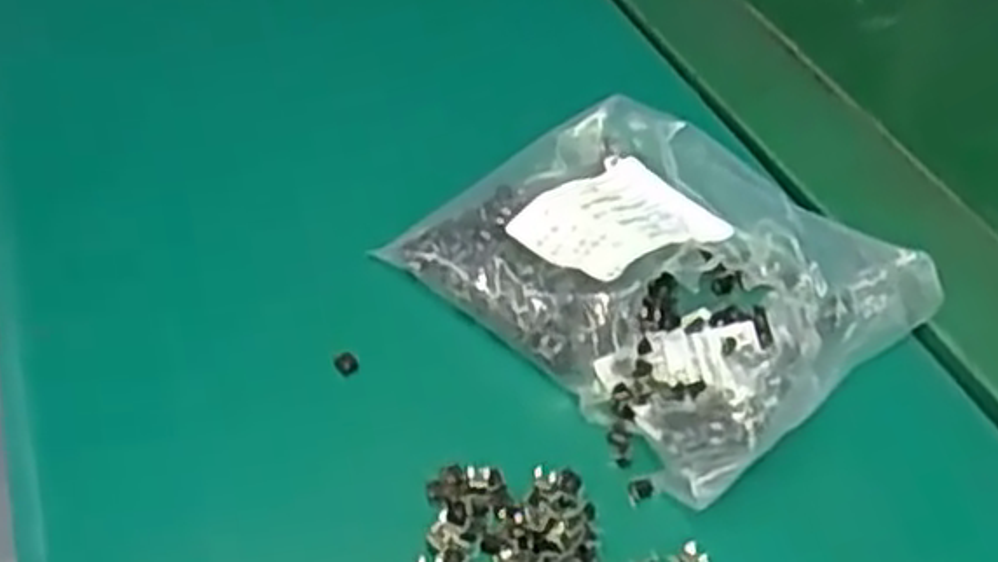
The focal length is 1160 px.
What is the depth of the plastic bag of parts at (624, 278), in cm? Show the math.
Edge pixels: (376, 252), (940, 301)
True size ≈ 19.7 cm
Size in pixels = √((940 - 376)² + (301 - 252)²) = 566 px
Distance = focal length · true size / size in pixels = 1160 · 19.7 / 566 = 40.4 cm
